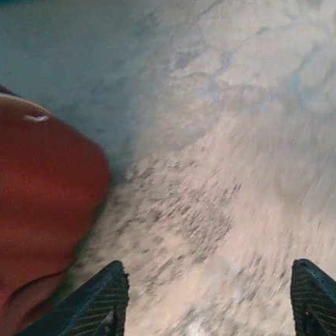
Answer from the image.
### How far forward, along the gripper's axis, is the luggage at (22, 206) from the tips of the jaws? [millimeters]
60 millimeters

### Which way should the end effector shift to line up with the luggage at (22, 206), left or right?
left

